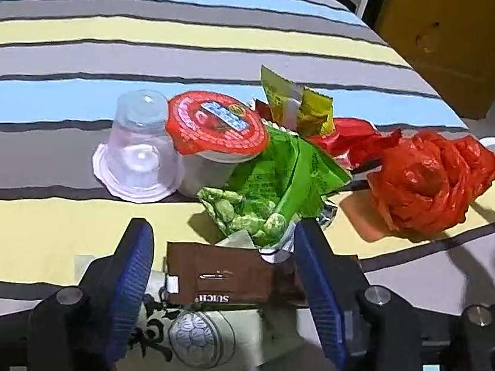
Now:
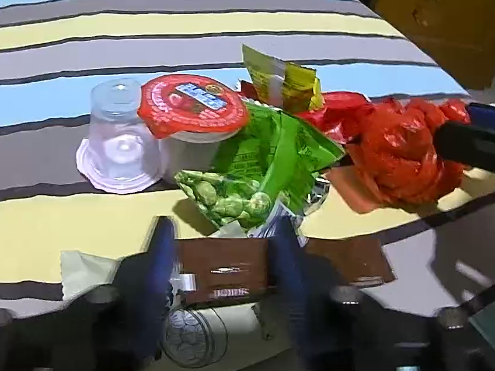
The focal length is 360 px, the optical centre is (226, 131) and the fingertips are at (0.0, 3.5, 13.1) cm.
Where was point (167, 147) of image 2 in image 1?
[186, 161]
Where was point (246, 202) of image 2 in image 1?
[262, 221]
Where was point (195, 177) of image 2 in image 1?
[215, 195]
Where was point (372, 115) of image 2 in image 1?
[394, 149]
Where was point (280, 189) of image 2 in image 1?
[295, 211]
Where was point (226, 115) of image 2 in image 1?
[249, 137]
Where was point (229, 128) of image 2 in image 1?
[252, 150]
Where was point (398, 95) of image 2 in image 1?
[403, 125]
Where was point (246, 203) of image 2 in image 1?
[262, 223]
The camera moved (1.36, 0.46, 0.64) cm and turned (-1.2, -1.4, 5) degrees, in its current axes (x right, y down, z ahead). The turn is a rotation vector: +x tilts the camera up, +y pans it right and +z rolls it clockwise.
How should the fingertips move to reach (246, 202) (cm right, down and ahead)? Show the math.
Match in image 1: (262, 221)
Lens distortion: small
Without the rotation = (262, 221) rotated by (1.2, 1.4, -5) degrees = (278, 209)
Parallax in x = 278 − 246 = 32 px
Pixels from centre = 278 − 226 = 52 px
Depth = (focal length × move right − pixels from centre × move ahead) / parallax = (360 × 1.36 − 52 × 0.64) / 32 = (489.6 − 33.28) / 32 = 456.32 / 32 = 14.3 cm
Right of the camera = (x − centre x) × depth / focal length = (246 − 226) × 14.3 / 360 = 0.8 cm
Down from the camera = (y − centre y) × depth / focal length = (202 − 131) × 14.3 / 360 = 2.8 cm
Offset = (right, down, depth) − fingertips = (0.8, 2.8, 14.3) − (0.0, 3.5, 13.1) = (0.8, -0.7, 1.2) cm
Is that point where the fingertips would close? maybe
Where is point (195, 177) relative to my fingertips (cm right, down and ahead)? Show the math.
Match in image 1: (215, 195)
Lens distortion: small
Without the rotation = (215, 195) rotated by (1.2, 1.4, -5) degrees = (229, 188)
Parallax in x = 229 − 195 = 34 px
Pixels from centre = 229 − 226 = 3 px
Depth = (focal length × move right − pixels from centre × move ahead) / parallax = (360 × 1.36 − 3 × 0.64) / 34 = (489.6 − 1.92) / 34 = 487.68 / 34 = 14.3 cm
Right of the camera = (x − centre x) × depth / focal length = (195 − 226) × 14.3 / 360 = -1.2 cm
Down from the camera = (y − centre y) × depth / focal length = (177 − 131) × 14.3 / 360 = 1.8 cm
Offset = (right, down, depth) − fingertips = (-1.2, 1.8, 14.3) − (0.0, 3.5, 13.1) = (-1.2, -1.7, 1.2) cm
Is that point where the fingertips would close? no
